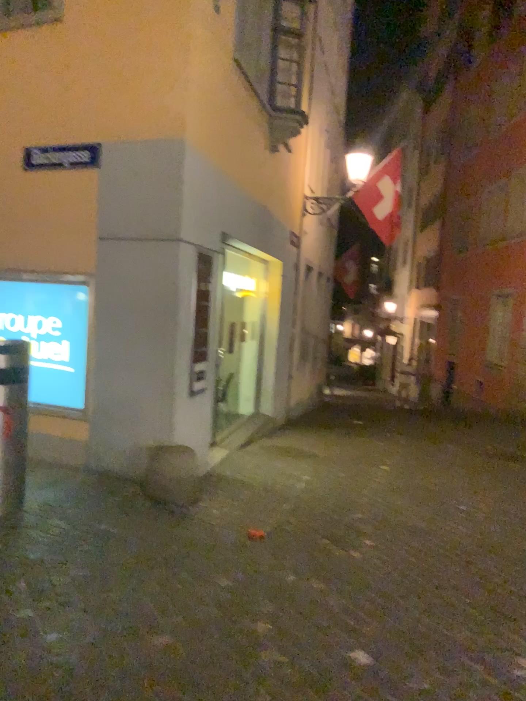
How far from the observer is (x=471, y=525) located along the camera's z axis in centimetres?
468

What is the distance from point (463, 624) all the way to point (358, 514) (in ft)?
5.59

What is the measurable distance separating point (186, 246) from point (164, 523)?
2.19 m

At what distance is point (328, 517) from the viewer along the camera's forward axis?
15.3 ft

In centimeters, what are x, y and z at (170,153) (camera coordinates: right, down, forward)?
(-76, -156, 481)

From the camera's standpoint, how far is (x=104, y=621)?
2865 mm

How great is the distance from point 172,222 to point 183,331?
90 cm

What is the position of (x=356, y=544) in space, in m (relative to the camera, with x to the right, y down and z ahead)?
(0.66, 1.43, 4.13)

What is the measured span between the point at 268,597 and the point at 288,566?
0.44 meters

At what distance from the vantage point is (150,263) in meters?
4.90

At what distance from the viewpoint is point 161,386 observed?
16.1 feet

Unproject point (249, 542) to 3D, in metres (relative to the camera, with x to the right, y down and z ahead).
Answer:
(-0.09, 1.38, 4.04)

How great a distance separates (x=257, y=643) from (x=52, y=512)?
205 centimetres

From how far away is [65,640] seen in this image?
2684 millimetres

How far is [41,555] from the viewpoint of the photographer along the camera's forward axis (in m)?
3.51

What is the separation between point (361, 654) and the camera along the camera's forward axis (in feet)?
8.99

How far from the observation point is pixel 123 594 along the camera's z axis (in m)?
3.15
